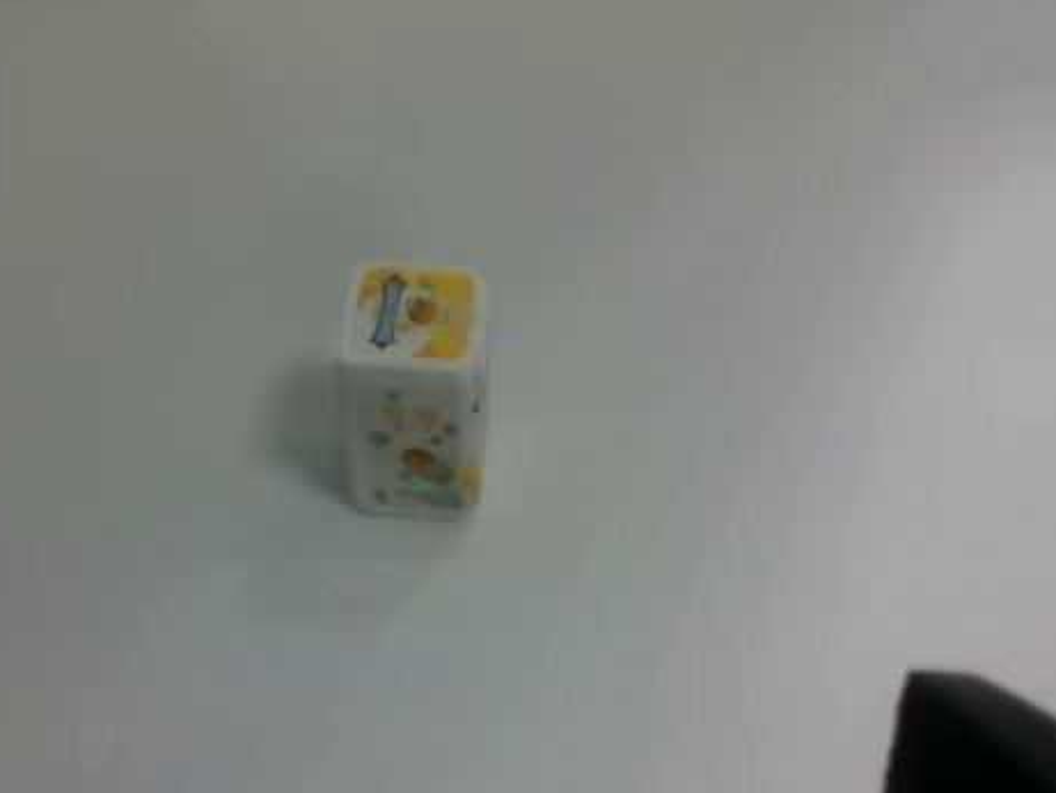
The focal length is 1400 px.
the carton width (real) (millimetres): 41
